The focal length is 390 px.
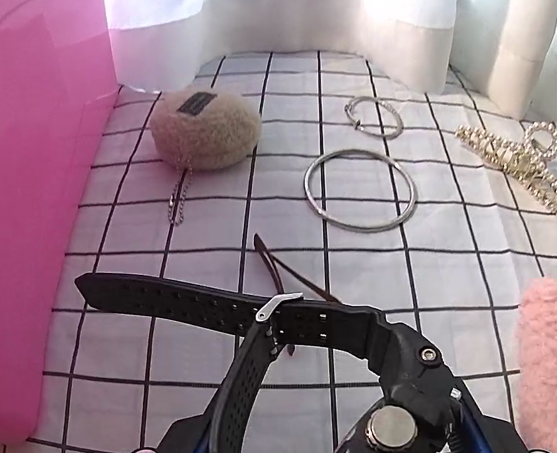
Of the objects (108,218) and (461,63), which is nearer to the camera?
(108,218)

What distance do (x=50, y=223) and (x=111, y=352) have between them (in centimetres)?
8.6

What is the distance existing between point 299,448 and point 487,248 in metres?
0.166

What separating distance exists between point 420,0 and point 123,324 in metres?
0.304

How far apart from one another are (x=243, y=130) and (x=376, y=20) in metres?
0.167

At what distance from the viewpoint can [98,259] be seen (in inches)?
8.88

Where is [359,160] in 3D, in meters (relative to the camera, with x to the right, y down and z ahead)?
(0.056, -0.048, 0.267)

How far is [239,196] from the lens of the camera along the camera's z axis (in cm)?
24.9

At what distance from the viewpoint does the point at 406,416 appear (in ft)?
0.240

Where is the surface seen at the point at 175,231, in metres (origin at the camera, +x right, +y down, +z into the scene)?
(-0.065, 0.002, 0.235)

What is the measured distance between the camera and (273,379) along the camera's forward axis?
0.583 feet

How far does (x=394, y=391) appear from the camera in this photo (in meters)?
0.081

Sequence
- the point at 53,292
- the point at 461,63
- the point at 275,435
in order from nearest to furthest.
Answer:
the point at 275,435
the point at 53,292
the point at 461,63

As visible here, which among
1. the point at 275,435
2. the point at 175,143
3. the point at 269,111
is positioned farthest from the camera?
the point at 269,111

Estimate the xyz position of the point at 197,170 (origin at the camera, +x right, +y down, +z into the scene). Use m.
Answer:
(-0.057, -0.039, 0.263)

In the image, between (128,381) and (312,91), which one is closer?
(128,381)

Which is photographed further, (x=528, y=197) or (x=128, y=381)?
(x=528, y=197)

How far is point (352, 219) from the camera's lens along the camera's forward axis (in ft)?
0.771

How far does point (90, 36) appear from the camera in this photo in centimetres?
23.2

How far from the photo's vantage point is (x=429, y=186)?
250mm

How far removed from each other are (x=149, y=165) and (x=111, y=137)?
0.060 meters

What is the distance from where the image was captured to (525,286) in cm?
19.8

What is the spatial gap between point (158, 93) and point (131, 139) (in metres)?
0.064
